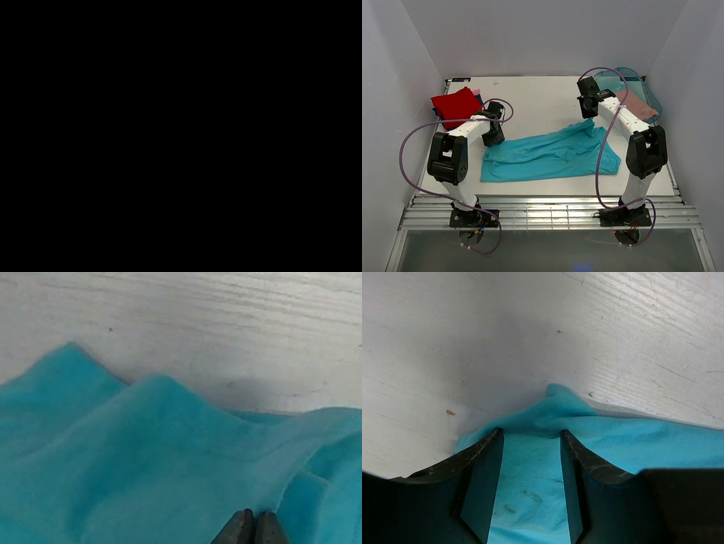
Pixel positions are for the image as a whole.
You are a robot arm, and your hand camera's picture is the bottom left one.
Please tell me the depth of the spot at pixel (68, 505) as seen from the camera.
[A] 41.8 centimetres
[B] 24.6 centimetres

B

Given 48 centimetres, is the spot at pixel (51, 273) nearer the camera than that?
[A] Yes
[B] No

A

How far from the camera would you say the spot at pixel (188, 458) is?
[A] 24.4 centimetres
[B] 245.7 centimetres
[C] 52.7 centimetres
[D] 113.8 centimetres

A

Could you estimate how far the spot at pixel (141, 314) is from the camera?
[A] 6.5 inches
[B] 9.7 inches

B

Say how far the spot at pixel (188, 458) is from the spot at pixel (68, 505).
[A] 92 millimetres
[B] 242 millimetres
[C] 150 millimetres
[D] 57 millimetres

D

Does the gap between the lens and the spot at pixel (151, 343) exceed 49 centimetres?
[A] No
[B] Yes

A

